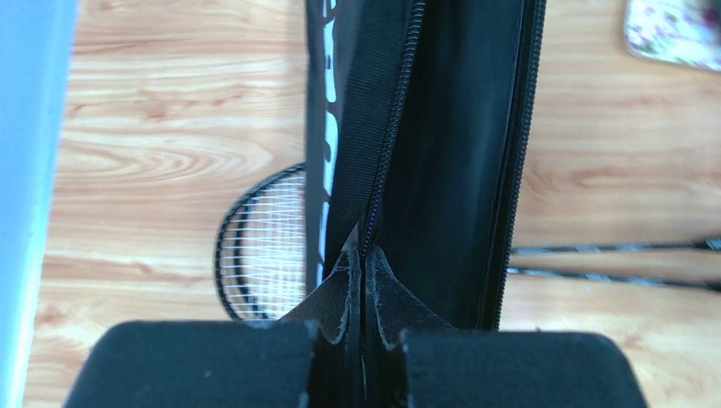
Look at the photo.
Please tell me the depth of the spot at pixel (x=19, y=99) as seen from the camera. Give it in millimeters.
Around 402 millimeters.
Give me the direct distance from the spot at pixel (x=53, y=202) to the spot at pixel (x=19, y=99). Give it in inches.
Around 5 inches.
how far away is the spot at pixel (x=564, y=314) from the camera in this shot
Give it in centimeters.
Around 35 centimeters.
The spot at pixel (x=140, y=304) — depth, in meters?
Around 0.37 meters.
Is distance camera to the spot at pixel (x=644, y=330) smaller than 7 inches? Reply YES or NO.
NO.
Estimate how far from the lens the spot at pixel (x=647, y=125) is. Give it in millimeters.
Around 367 millimeters.
